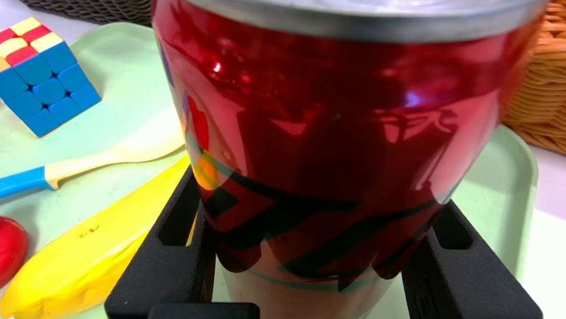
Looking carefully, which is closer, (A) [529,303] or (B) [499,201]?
(A) [529,303]

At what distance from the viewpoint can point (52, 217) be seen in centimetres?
19.7

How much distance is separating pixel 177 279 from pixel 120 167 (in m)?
0.169

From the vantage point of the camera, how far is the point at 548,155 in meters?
0.199

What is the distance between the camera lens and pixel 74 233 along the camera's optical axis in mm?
149

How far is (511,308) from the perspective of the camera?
0.227ft

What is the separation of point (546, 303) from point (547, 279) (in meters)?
0.012

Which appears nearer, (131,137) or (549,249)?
(549,249)

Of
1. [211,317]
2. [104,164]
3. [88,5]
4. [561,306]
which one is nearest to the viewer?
[211,317]

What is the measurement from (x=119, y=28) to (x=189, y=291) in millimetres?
323

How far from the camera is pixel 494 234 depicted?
0.172 meters

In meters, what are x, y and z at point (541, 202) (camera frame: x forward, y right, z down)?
(0.182, 0.142, 0.024)

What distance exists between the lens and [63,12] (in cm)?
35.4

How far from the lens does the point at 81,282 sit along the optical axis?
141mm

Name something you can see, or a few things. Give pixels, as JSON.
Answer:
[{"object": "can", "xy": [331, 108]}]

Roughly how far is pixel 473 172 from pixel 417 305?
0.136 m

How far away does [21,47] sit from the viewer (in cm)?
21.9

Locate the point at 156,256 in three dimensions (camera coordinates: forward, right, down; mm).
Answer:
(79, -31, 24)
